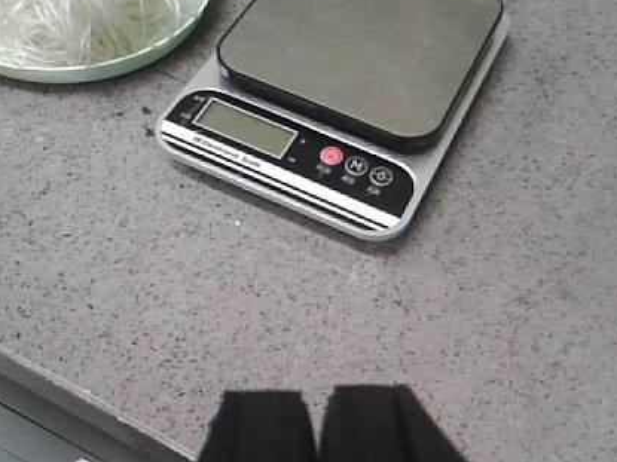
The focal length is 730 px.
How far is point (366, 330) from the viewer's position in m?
0.36

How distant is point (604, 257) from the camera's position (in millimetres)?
391

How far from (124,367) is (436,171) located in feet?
0.66

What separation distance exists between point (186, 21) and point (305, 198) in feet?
0.49

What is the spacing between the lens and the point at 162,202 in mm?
394

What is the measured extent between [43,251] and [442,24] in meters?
0.26

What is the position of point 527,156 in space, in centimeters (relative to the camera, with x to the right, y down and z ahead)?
(12.7, -4.3, 42.9)

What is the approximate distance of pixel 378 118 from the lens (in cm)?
39.1

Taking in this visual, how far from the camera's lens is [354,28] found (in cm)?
43.0

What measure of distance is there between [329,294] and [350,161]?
0.07 m

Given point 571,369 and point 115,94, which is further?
point 115,94

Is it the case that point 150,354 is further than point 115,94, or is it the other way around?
point 115,94

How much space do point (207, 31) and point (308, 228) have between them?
0.542ft

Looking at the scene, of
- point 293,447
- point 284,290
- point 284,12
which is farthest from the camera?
point 284,12

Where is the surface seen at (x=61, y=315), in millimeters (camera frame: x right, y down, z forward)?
(-119, 41, 352)

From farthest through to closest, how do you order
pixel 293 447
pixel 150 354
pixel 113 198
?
pixel 113 198 → pixel 150 354 → pixel 293 447

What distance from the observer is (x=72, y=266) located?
1.206 feet

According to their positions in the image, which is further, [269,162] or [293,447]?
[269,162]

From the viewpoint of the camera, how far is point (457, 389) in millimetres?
343

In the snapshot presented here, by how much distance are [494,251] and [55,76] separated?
10.45 inches

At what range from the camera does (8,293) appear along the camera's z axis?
357 mm

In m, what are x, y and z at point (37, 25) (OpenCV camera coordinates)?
(-0.150, -0.113, 0.408)

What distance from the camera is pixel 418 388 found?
1.122 feet
